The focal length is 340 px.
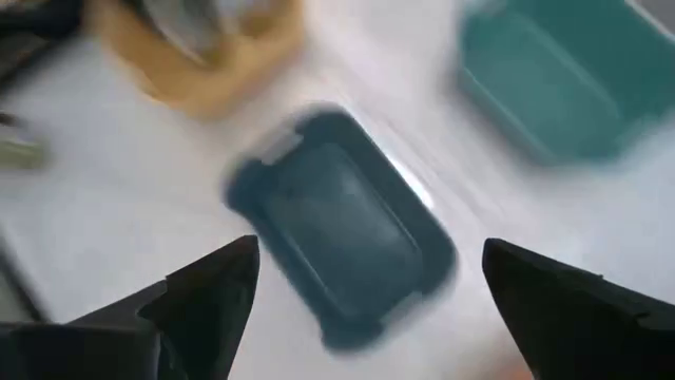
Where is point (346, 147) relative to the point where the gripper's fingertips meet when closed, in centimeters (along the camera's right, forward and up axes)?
(-0.6, 26.3, 6.7)

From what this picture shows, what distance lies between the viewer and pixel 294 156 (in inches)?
14.31

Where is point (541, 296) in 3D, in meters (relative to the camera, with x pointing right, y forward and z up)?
(0.047, 0.081, -0.025)

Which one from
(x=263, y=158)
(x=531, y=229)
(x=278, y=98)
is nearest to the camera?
(x=263, y=158)

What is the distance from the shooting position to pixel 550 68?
0.398 metres

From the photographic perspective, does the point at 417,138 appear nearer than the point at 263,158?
No

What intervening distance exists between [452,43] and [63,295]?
54.8 cm

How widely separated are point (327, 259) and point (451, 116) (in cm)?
21.9

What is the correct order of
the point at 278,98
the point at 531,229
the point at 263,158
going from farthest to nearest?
the point at 278,98 → the point at 531,229 → the point at 263,158

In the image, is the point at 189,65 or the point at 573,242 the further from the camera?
the point at 189,65

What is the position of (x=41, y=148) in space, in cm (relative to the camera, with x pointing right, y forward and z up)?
(-36.2, 40.7, 5.3)

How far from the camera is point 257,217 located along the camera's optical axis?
0.358m

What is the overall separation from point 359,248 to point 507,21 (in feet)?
1.029

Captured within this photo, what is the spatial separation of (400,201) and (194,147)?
0.254 metres

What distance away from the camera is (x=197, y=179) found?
0.407 meters

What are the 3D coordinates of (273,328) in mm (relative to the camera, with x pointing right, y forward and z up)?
(-75, 374, -149)

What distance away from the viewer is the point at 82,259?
398 mm

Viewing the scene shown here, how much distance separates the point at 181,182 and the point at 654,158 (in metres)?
0.540

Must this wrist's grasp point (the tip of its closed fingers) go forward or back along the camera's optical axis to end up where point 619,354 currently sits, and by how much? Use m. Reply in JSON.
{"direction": "back", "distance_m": 0.048}

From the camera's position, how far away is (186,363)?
0.065 metres

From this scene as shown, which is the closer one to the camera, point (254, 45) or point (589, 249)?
point (589, 249)

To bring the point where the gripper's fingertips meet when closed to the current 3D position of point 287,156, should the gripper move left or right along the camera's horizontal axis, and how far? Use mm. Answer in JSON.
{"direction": "left", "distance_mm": 67}

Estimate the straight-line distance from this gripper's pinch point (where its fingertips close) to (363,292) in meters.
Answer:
0.274

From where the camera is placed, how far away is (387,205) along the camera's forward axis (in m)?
0.381

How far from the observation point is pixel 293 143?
343 mm

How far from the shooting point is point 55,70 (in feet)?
1.444

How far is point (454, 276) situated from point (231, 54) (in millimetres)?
369
